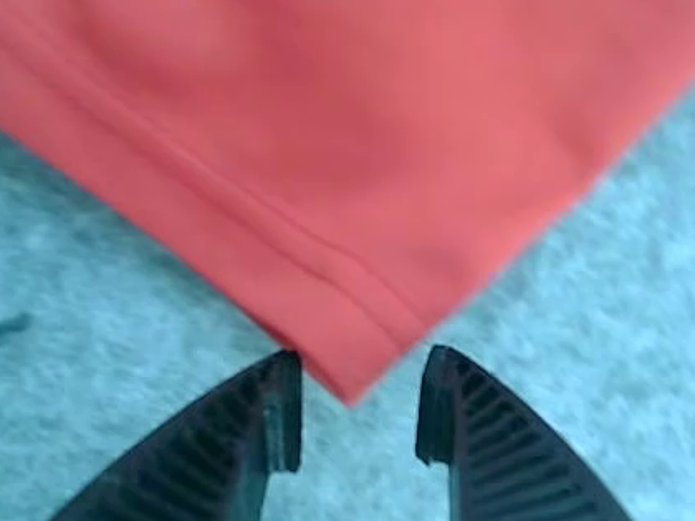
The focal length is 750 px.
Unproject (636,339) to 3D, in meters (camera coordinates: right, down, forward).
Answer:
(0.054, 0.015, 0.141)

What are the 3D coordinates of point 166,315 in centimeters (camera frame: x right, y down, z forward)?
(-3.4, 1.0, 14.3)

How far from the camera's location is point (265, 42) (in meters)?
0.122

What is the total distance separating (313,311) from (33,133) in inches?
2.07

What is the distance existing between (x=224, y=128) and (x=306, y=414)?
0.189ft

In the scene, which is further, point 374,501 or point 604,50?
point 374,501

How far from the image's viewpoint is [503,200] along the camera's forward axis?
122mm

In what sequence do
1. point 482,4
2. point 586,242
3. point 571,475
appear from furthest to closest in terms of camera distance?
point 586,242 → point 482,4 → point 571,475

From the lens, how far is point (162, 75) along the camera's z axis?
0.386 feet

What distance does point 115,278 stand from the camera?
0.142m

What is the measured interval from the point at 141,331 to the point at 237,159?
0.042 meters

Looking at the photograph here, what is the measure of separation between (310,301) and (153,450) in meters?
0.037

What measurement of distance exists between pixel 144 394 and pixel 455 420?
66 mm

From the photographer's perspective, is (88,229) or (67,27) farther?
(88,229)

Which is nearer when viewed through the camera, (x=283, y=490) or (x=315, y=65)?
(x=315, y=65)

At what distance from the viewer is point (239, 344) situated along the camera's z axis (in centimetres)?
14.3

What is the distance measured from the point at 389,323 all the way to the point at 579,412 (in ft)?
0.148

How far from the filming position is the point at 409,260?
0.408 feet

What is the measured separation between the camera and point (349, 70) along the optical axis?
0.120 metres

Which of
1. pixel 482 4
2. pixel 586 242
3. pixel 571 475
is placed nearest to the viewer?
pixel 571 475

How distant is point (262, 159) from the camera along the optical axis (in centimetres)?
12.2

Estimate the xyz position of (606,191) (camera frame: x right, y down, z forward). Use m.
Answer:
(0.048, -0.013, 0.137)

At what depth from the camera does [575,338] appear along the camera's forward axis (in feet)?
0.462
